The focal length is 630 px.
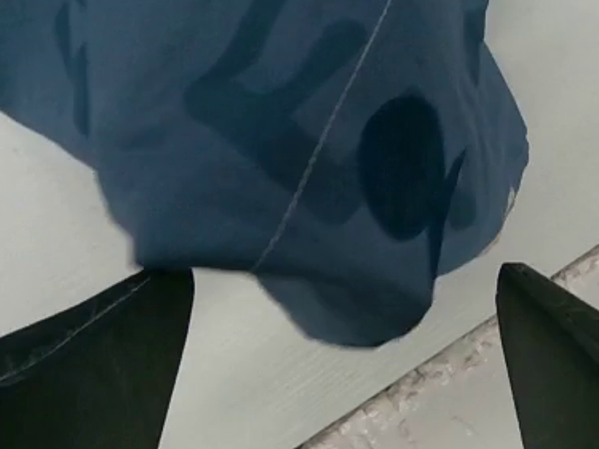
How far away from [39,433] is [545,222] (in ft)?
0.81

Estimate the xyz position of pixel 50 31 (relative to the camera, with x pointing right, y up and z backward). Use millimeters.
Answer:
(-86, 67, -224)

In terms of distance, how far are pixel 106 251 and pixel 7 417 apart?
0.19 meters

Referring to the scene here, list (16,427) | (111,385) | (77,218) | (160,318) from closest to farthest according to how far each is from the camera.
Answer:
(16,427)
(111,385)
(160,318)
(77,218)

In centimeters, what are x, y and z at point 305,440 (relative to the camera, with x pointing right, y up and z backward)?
(0.4, -10.4, -30.6)

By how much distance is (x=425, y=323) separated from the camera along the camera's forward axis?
292 mm

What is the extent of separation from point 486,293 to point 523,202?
0.153 ft

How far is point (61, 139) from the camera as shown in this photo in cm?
23.9

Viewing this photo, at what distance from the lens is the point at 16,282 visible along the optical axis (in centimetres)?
25.9

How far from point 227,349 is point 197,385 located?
22 millimetres

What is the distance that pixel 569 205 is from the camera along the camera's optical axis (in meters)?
0.28

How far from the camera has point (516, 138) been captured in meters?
0.26

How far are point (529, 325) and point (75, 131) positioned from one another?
183 mm

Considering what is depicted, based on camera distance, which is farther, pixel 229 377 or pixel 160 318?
pixel 229 377

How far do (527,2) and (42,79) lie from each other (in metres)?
0.19

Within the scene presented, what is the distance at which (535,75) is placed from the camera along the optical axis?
0.26m

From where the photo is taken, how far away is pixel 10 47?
225mm

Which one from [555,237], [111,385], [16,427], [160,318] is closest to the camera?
[16,427]

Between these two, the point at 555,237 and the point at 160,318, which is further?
the point at 555,237

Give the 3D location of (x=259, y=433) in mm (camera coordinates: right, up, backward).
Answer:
(-18, -98, -301)

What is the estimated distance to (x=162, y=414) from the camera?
0.13 meters

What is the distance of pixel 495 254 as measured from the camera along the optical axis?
283mm
